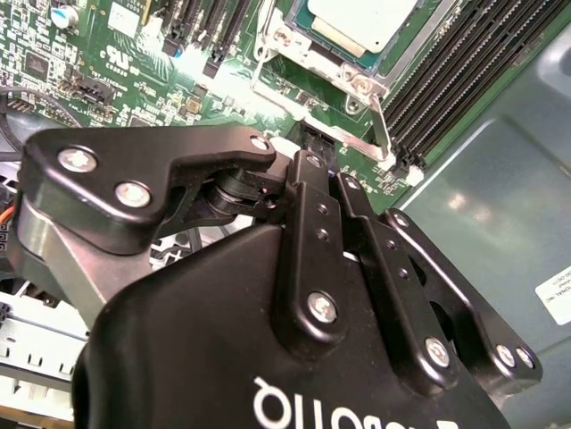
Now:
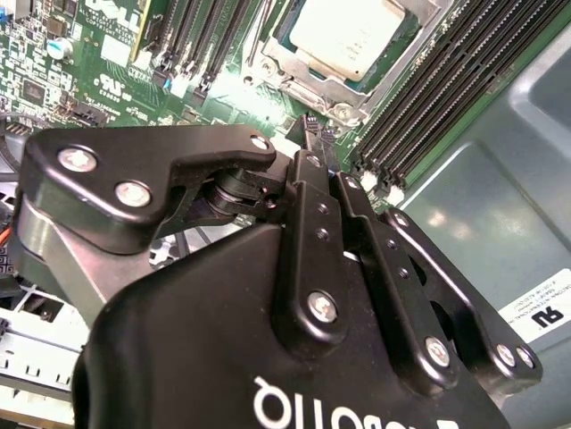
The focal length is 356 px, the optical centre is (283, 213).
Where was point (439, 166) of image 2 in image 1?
[460, 145]
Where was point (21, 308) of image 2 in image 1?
[23, 293]
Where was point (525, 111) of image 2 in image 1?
[555, 81]
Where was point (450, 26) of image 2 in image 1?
out of view
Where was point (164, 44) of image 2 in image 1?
[175, 12]
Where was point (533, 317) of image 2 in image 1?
out of view
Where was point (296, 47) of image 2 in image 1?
[314, 16]
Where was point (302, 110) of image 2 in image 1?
[319, 84]
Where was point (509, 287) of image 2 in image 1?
[547, 263]
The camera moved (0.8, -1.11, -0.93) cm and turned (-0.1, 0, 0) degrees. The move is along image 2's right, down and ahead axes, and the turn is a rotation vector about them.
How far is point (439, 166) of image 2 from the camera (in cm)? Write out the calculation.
Match in image 1: (460, 145)
Lens distortion: small
Corrected for the turn = (460, 145) rotated by (0.1, 0, 0) degrees = (460, 144)
Disparity in y = 144 − 166 = -22 px
Pixels from centre = 144 − 213 = -69 px
Depth = (focal length × move down − pixels from centre × move ahead) ÷ disparity = (356 × (-1.11) − (-69) × (-0.93)) ÷ (-22) = (-395.16 − 64.17) ÷ (-22) = -459.33 ÷ (-22) = 20.9 cm
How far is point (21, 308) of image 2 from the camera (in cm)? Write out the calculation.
Match in image 1: (23, 293)
Lens distortion: small
Corrected for the turn = (23, 293) rotated by (0.1, 0, 0) degrees = (23, 292)
Disparity in y = 292 − 308 = -16 px
Pixels from centre = 292 − 213 = 79 px
Depth = (focal length × move down − pixels from centre × move ahead) ÷ disparity = (356 × (-1.11) − 79 × (-0.93)) ÷ (-16) = (-395.16 − (-73.47)) ÷ (-16) = -321.69 ÷ (-16) = 20.1 cm
